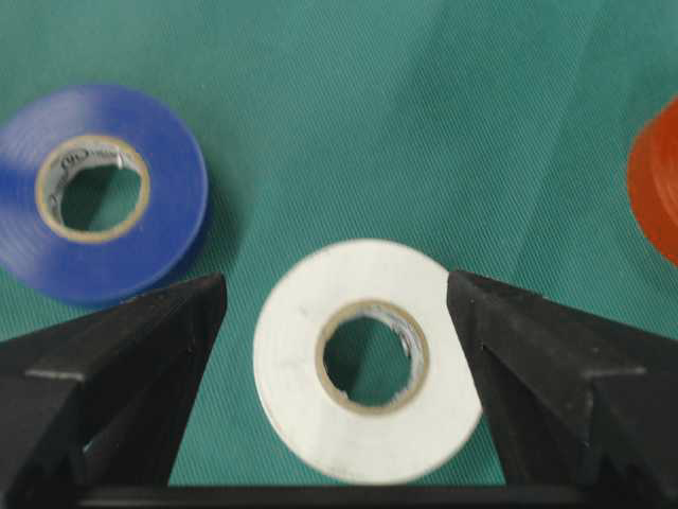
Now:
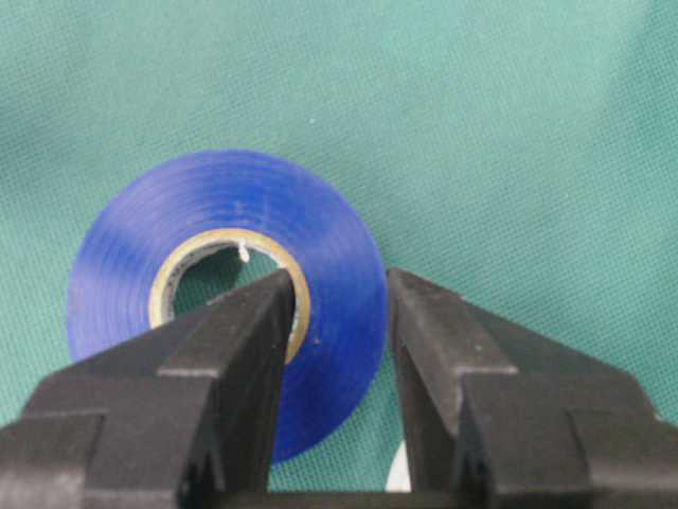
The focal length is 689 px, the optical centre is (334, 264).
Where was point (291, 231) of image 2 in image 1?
[169, 147]
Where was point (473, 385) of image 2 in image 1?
on the gripper
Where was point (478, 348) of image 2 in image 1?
on the gripper
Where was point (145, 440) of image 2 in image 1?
on the gripper
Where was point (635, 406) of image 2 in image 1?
on the gripper
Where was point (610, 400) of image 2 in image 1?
on the gripper
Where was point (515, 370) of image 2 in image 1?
on the gripper
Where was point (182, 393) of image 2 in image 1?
on the gripper
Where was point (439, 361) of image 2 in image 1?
on the gripper
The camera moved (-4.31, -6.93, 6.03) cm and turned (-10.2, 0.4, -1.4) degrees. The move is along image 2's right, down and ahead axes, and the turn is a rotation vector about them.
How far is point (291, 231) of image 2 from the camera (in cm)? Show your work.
In image 1: (169, 147)
Lens distortion: small
Corrected for the turn = (169, 147) rotated by (10.2, -0.4, 1.4) degrees = (160, 11)
Parallax in y = 11 − 231 = -220 px
Pixels from centre = 11 − 264 = -253 px
Depth = (focal length × move down − pixels from centre × move ahead) ÷ parallax = (689 × (-6.93) − (-253) × 6.03) ÷ (-220) = (-4774.77 − (-1525.59)) ÷ (-220) = -3249.18 ÷ (-220) = 14.8 cm
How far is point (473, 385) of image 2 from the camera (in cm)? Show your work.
In image 1: it moves with the camera, so can't triangulate
Estimated depth ≈ 8.4 cm
